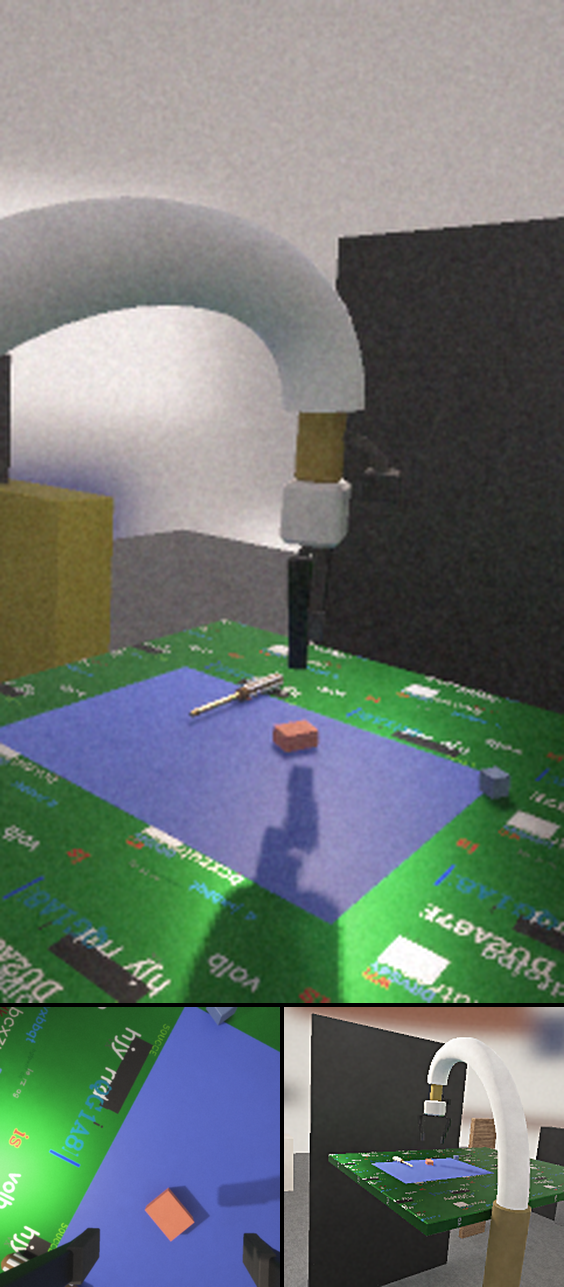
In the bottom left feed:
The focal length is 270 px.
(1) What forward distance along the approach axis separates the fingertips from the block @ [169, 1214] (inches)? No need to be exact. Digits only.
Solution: 3
